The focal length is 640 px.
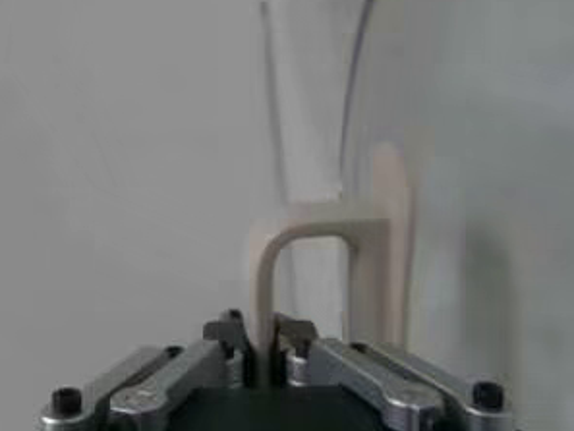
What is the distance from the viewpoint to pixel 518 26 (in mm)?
186

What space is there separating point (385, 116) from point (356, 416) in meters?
0.162

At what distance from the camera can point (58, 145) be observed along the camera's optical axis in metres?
0.534

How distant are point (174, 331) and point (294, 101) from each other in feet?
0.848

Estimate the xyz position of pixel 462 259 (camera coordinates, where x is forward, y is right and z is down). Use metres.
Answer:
(0.245, 0.064, 0.016)

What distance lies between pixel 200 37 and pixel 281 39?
85mm

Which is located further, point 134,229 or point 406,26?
point 134,229

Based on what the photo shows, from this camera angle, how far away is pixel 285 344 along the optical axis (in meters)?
0.229

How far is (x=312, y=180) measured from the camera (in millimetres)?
464

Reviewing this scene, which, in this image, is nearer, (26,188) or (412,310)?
(412,310)

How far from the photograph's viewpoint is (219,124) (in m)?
0.554

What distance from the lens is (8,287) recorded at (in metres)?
0.561

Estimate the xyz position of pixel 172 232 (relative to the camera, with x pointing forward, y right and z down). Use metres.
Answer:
(0.574, -0.105, 0.016)

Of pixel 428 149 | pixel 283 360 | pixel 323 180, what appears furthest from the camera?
pixel 323 180

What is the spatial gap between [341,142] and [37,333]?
36.6cm

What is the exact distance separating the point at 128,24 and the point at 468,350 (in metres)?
0.392

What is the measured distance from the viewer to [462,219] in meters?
0.239

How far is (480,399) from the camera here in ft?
0.542

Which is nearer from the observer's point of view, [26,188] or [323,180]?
[323,180]

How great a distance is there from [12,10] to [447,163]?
40.8 cm

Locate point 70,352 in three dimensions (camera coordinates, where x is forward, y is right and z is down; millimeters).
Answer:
(589, -205, 129)

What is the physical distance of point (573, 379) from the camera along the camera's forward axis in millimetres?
192

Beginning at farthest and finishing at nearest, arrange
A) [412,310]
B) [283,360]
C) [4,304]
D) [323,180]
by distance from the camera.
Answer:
[4,304], [323,180], [412,310], [283,360]
